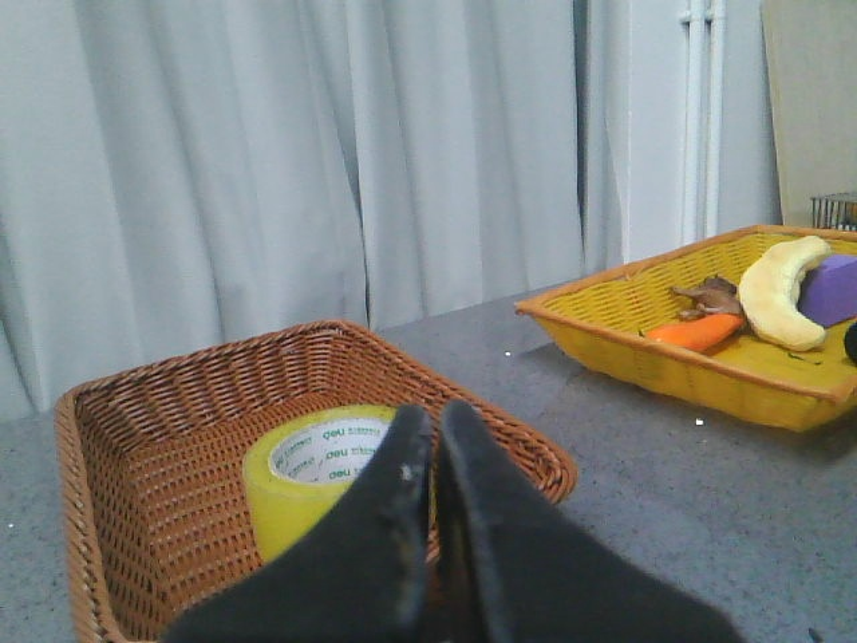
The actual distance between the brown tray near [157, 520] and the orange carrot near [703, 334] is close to 46.5 cm.
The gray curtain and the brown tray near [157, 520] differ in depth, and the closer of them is the brown tray.
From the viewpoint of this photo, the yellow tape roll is 41.4 cm away.
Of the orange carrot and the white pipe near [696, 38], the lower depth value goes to the orange carrot.
